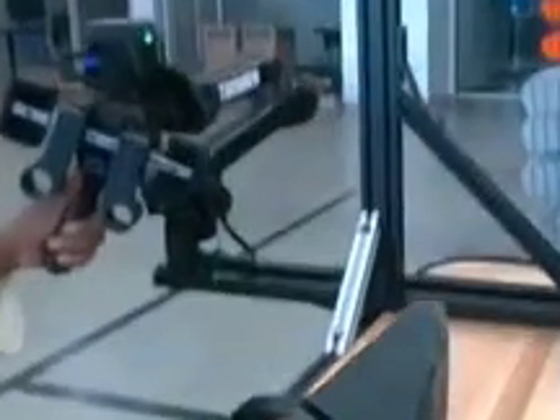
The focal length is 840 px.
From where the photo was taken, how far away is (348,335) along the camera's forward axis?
798mm

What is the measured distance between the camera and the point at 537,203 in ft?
8.87

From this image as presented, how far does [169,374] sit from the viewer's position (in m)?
2.71

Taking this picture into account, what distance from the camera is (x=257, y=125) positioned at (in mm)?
1041

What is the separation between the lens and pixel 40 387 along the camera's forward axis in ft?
8.87

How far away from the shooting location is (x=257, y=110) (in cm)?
106.3

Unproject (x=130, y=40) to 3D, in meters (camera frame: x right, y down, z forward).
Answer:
(-0.166, -0.196, 1.006)

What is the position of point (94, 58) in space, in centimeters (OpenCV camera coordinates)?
(-20.6, -17.4, 100.6)

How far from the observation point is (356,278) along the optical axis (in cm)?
82.2

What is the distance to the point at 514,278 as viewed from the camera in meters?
0.89

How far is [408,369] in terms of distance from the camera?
83 mm

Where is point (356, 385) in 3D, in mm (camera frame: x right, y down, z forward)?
(7, 17, 80)
